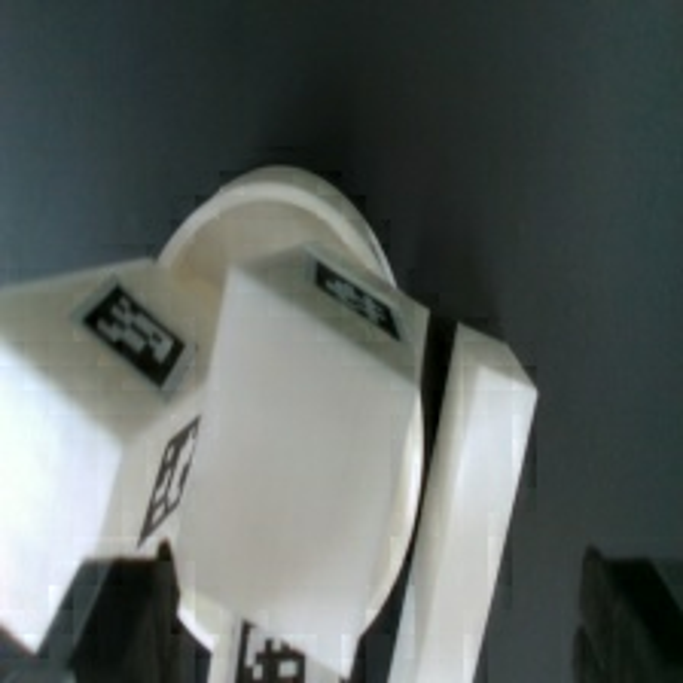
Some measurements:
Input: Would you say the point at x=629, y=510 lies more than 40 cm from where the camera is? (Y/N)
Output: N
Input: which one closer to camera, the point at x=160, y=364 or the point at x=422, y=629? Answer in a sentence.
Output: That would be the point at x=160, y=364.
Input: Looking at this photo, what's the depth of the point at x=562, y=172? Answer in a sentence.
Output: It's 17.9 cm away.
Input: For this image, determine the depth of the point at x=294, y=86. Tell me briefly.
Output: Looks like 17.3 cm.
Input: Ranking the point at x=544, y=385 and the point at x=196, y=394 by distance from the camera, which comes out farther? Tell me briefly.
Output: The point at x=544, y=385, by depth.
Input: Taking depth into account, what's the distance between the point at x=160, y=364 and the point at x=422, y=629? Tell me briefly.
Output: About 10.9 cm apart.
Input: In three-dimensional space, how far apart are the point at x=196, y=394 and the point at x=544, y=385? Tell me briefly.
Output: Around 13.6 cm, point to point.
